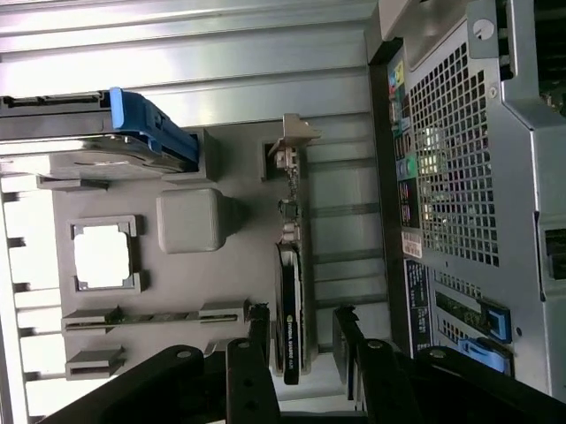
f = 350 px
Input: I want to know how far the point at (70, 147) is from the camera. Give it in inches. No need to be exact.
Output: 6
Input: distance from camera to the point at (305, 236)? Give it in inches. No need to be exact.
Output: 12
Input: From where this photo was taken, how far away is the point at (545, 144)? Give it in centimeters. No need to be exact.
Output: 13
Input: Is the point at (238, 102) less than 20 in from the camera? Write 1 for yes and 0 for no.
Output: 1
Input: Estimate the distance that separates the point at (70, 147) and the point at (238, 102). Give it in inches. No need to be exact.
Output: 7
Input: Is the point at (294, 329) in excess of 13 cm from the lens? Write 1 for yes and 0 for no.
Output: 1
